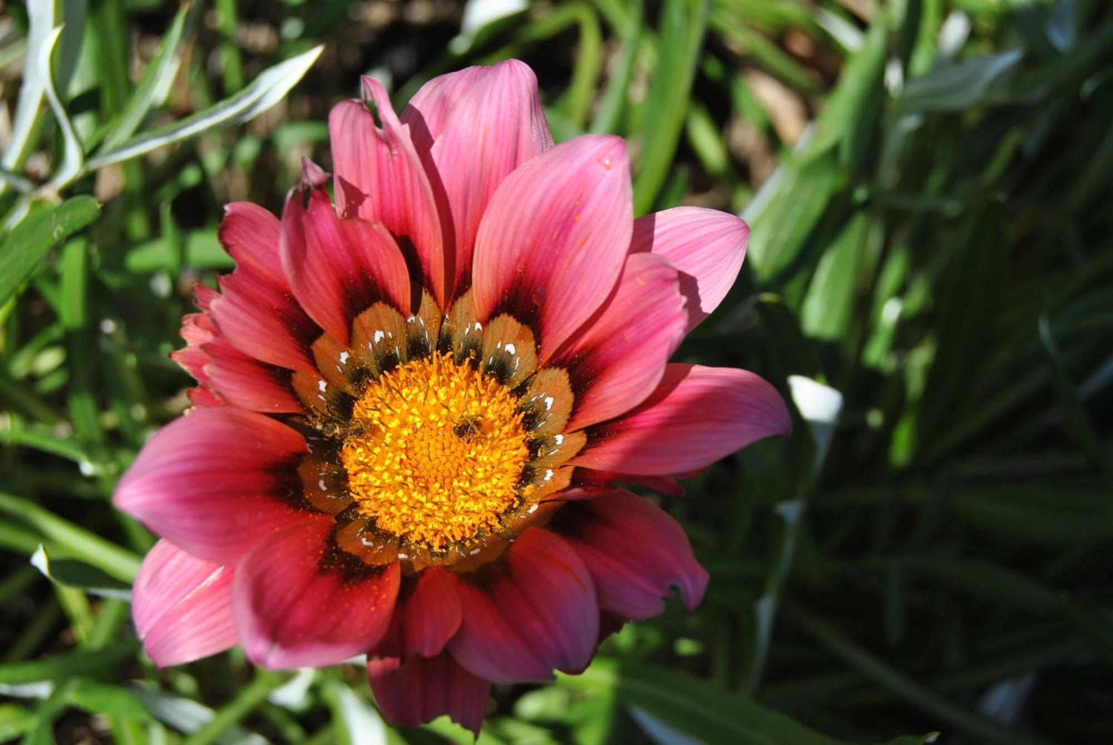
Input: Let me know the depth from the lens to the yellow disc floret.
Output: about 0.186 meters
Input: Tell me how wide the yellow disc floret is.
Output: about 0.021 meters
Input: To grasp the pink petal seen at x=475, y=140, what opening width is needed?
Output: about 0.016 meters
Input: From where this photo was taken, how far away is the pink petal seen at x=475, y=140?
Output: about 0.168 meters
